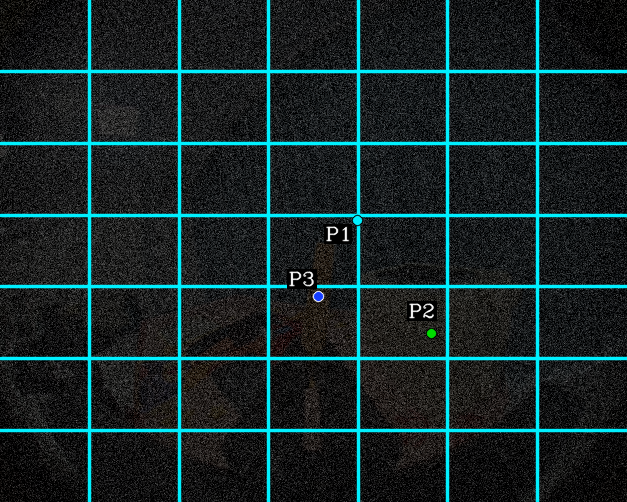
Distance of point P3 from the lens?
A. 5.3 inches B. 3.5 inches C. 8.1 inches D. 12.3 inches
B
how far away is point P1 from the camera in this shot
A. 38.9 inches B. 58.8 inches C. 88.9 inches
A
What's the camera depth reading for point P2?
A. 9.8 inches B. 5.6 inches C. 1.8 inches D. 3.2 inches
B
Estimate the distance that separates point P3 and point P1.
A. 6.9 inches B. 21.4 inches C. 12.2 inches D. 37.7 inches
D
